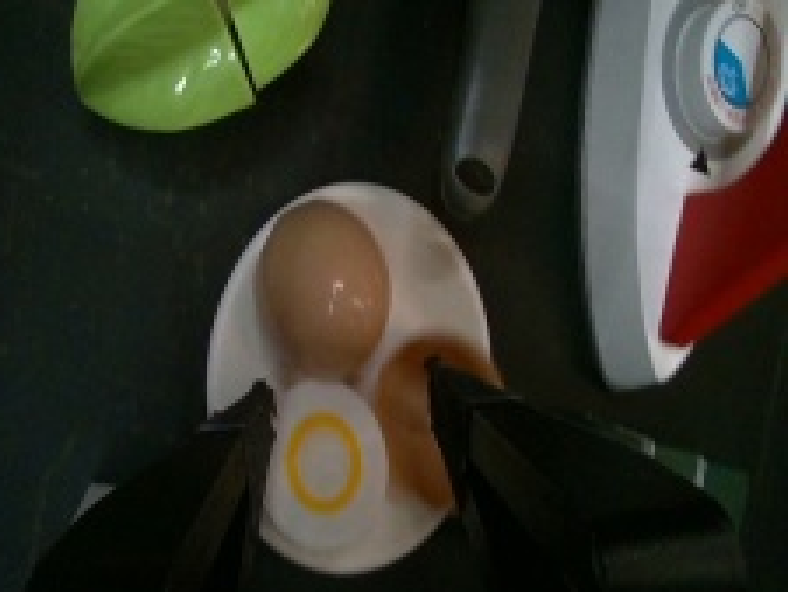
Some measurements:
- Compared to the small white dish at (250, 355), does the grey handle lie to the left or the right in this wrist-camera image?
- right
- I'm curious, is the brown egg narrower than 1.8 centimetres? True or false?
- false
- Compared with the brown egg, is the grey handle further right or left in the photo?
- right
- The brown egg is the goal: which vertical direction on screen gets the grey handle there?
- down
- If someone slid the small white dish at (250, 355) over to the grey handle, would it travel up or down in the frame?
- up
